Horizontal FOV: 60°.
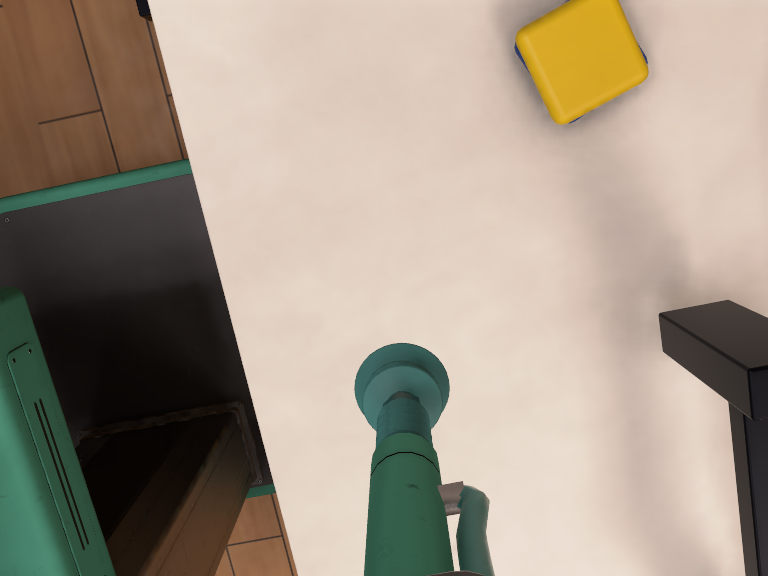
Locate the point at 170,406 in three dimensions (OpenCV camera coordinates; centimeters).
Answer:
(-33.3, 18.5, 103.4)

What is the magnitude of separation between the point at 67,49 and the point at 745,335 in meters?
1.186

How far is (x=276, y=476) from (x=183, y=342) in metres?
0.532

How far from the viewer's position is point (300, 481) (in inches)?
20.96

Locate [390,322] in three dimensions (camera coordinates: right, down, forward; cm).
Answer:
(0.5, 2.6, 50.4)

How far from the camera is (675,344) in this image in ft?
1.441

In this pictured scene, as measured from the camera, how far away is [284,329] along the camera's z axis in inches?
19.90

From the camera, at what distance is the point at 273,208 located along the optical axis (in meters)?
0.486

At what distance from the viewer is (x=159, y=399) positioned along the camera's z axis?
1.031 meters

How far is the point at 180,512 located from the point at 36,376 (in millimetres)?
276

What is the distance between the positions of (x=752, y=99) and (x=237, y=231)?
0.380 m

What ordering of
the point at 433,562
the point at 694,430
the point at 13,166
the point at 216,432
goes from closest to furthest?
1. the point at 433,562
2. the point at 694,430
3. the point at 216,432
4. the point at 13,166

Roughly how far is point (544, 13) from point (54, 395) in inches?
19.53

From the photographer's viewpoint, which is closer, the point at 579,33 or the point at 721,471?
the point at 579,33

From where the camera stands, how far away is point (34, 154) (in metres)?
1.209

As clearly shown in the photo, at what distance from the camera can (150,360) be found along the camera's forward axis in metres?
1.018

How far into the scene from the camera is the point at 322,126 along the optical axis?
1.552 feet

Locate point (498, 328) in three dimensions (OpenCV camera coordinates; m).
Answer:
(0.087, 0.031, 0.504)

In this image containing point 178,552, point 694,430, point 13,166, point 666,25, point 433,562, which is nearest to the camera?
point 433,562

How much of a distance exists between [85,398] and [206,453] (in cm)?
27.9

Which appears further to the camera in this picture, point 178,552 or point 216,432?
point 216,432

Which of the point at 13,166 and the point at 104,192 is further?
the point at 13,166

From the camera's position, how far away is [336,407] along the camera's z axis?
519mm
